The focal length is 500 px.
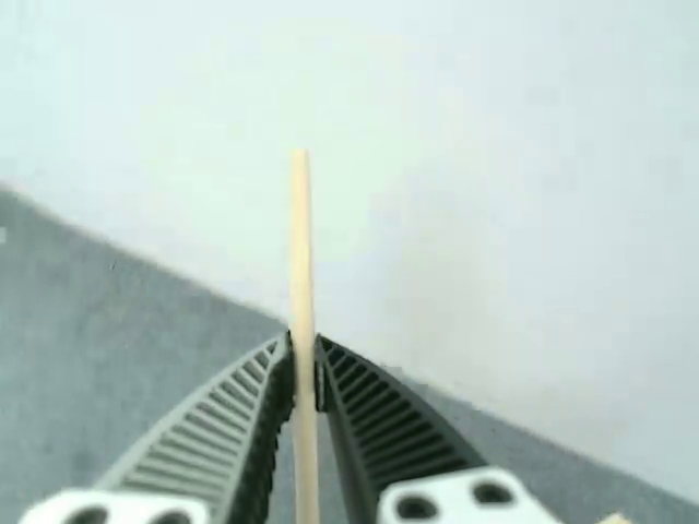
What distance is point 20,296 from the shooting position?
37.1 cm

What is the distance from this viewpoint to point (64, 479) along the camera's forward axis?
12.55 inches

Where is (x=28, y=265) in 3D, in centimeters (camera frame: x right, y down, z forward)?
(-24.0, 0.5, 38.6)

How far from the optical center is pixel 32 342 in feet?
1.176

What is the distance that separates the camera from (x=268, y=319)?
0.441 metres

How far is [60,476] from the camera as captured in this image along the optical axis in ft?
1.047

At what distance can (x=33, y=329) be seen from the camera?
1.191ft

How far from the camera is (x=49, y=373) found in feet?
1.155

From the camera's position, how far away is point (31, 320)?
1.200 feet

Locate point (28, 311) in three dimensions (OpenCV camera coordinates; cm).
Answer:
(-22.9, 3.8, 36.8)

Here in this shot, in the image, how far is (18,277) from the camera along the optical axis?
0.378 meters
